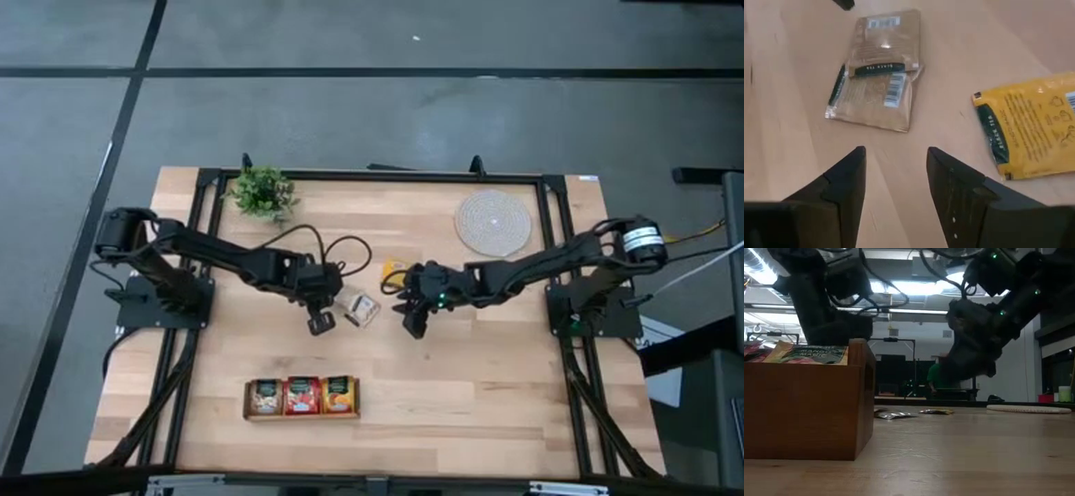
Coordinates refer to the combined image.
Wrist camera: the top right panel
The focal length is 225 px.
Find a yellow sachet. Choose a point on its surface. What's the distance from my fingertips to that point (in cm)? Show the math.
Where the fingertips would meet: at (898, 161), depth ~ 10.9 cm
Yellow sachet: at (1042, 124), depth ~ 14.3 cm
Forward = object depth - fingertip depth = 14.3 - 10.9 = 3.4 cm
Right of the fingertips ~ 9.6 cm
Down from the fingertips ~ -1.8 cm
Distance = sqrt(forward**2 + right**2 + down**2) = sqrt(3.4**2 + 9.6**2 + (-1.8)**2) = 10.3 cm
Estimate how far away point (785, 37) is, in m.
0.26
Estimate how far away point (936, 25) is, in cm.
20.2
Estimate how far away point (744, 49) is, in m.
0.27
